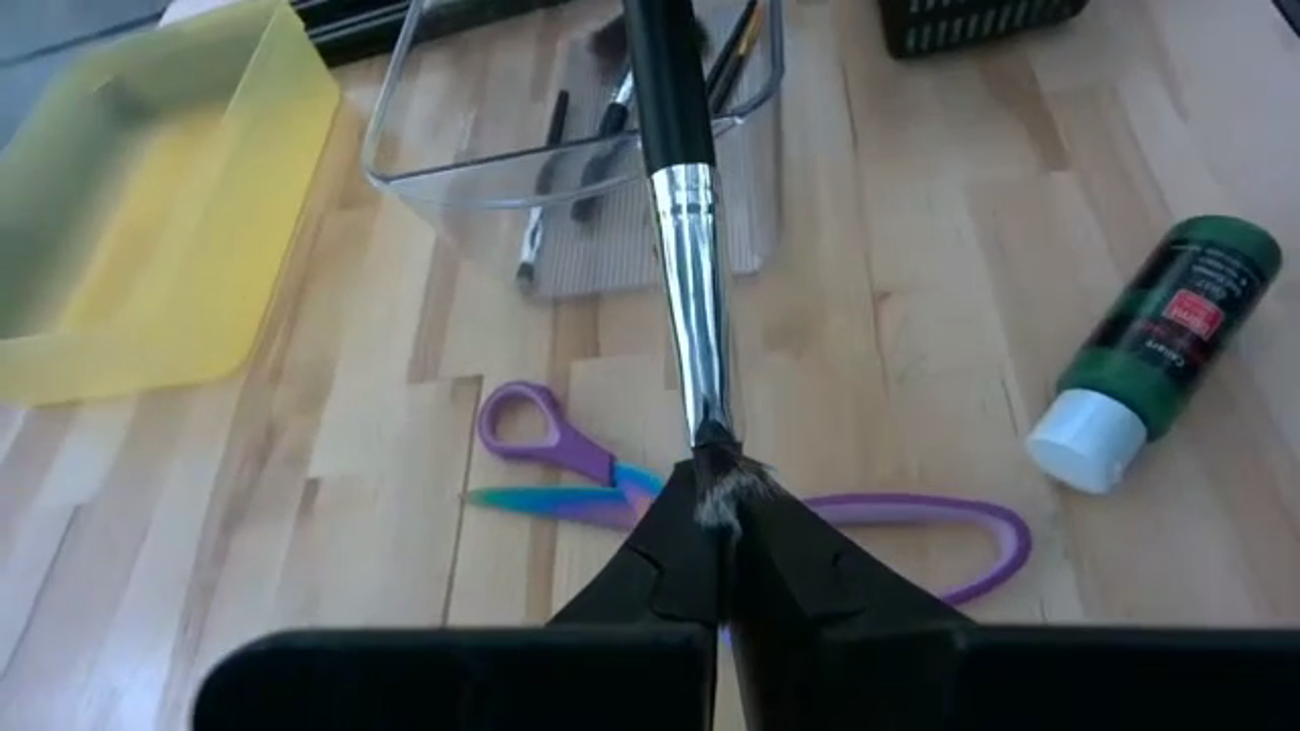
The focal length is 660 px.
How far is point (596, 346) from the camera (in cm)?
29.6
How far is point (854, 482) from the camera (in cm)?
23.6
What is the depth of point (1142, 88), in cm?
28.0
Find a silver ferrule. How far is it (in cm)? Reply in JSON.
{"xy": [683, 183], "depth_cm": 10.6}
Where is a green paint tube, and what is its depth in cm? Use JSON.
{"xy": [1185, 305], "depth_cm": 20.1}
